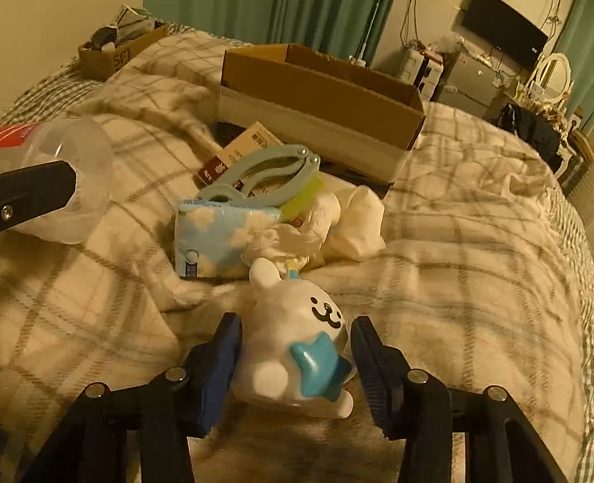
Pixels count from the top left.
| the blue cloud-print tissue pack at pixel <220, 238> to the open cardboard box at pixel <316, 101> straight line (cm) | 16.7 |
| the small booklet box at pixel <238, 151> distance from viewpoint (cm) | 23.7 |
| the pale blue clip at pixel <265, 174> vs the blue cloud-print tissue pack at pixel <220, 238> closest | blue cloud-print tissue pack |
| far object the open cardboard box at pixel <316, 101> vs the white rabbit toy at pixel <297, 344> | open cardboard box |
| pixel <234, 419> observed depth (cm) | 10.9 |
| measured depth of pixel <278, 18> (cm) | 182.7 |
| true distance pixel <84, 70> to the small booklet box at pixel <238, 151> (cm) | 64.2 |
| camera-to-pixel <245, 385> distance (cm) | 9.2 |
